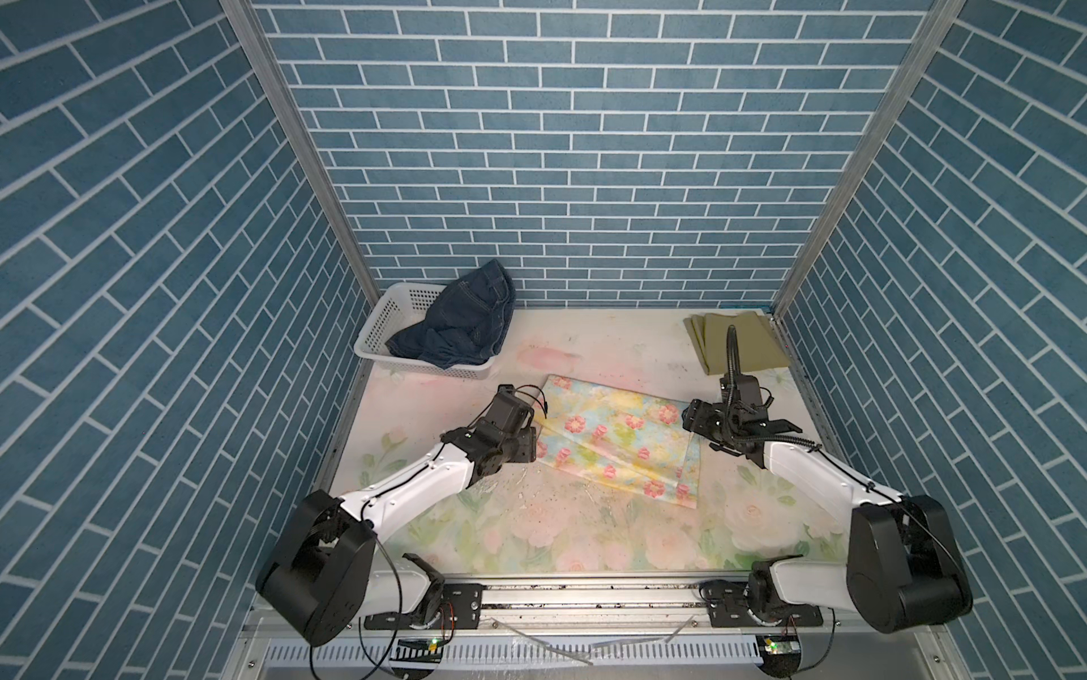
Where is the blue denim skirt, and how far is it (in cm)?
(471, 318), 116.5 cm
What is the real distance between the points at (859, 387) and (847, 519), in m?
0.601
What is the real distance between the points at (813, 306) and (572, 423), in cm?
72.7
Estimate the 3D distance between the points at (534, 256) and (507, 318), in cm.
21.0
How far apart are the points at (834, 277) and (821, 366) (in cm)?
22.5
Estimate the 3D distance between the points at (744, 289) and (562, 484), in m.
0.786
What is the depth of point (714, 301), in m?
1.274
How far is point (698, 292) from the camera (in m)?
1.238
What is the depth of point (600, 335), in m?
1.185
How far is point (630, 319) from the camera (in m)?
1.226
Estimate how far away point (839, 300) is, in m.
1.011
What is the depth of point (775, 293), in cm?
125.2
